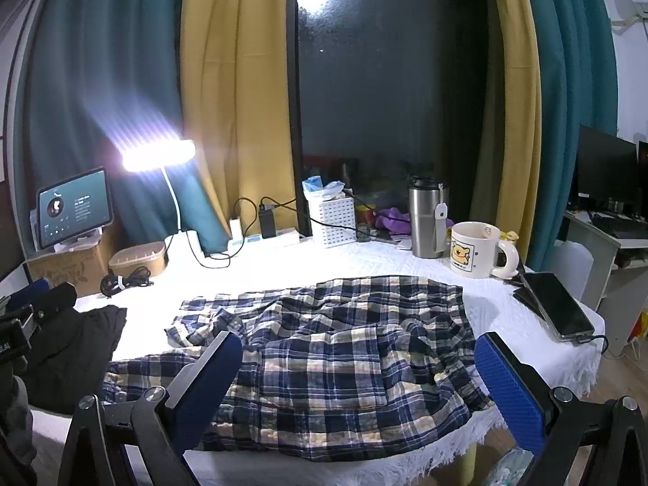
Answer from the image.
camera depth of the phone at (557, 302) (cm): 36.0
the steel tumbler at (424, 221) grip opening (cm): 7.4
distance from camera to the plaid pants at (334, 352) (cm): 29.1
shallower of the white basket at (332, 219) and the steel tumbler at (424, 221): steel tumbler
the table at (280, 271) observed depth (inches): 22.7
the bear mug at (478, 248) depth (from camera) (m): 0.466
